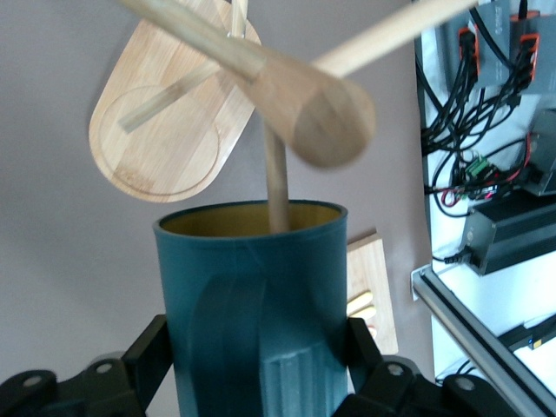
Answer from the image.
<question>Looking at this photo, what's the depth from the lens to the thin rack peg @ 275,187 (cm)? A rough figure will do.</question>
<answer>13 cm from the camera.</answer>
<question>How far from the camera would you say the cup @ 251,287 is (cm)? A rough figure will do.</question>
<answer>Depth: 10 cm.</answer>
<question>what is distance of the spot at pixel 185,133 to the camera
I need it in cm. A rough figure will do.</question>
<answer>Around 35 cm.</answer>
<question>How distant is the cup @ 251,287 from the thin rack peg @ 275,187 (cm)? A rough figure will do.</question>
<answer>Just about 4 cm.</answer>
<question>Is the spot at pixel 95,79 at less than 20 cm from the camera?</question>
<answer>no</answer>
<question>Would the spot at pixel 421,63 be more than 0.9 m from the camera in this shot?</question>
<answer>no</answer>
